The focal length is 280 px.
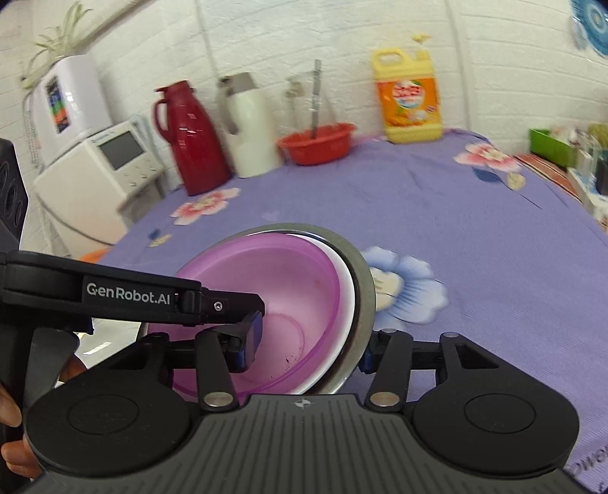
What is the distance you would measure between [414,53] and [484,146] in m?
0.271

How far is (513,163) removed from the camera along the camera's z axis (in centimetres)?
38.8

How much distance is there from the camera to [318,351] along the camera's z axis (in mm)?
93

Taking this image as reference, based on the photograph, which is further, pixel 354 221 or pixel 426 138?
pixel 426 138

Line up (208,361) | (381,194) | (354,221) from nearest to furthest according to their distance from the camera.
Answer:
(208,361)
(354,221)
(381,194)

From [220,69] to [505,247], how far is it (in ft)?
2.537

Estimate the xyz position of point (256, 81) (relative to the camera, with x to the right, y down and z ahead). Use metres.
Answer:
(-0.134, -0.450, 0.655)

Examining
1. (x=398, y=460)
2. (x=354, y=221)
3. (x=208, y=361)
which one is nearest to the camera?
(x=398, y=460)

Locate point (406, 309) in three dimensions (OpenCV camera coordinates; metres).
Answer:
(0.083, 0.049, 0.220)

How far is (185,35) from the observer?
22.69 inches

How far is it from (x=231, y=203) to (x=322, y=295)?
44.1 centimetres

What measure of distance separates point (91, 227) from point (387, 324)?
0.892 m

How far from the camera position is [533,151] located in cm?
60.6

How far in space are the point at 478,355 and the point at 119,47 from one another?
107.1 centimetres

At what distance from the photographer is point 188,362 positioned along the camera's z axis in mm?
84

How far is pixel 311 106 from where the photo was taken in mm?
567

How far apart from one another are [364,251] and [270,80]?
592mm

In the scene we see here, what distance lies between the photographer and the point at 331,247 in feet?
0.445

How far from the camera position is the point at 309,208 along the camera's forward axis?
42.4 cm

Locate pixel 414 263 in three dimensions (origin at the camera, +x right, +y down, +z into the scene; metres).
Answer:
(0.106, 0.014, 0.263)

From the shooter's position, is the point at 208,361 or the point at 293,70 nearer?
the point at 208,361

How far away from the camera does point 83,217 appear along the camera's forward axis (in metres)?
0.678

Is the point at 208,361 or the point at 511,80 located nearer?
the point at 208,361
